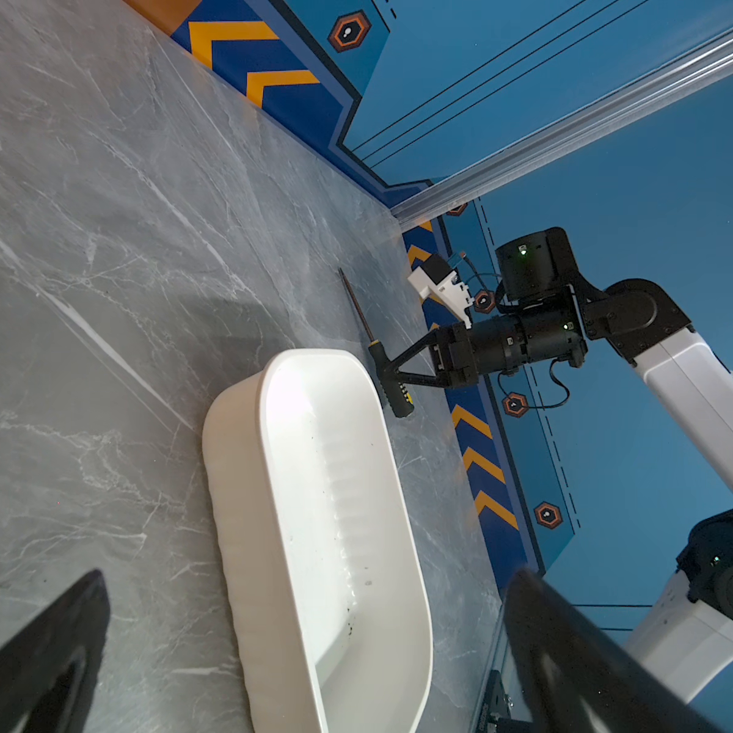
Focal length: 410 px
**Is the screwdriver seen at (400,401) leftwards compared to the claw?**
Nope.

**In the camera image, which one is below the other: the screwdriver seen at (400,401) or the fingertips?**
The fingertips.

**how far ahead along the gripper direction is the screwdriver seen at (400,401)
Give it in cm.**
About 36.7 cm.

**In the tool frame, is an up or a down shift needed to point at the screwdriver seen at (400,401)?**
Down.

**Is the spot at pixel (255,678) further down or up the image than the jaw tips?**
Down.

